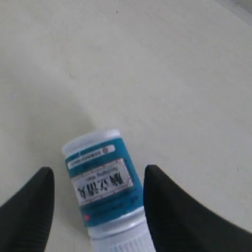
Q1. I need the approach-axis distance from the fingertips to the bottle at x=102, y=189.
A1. 1.1 cm

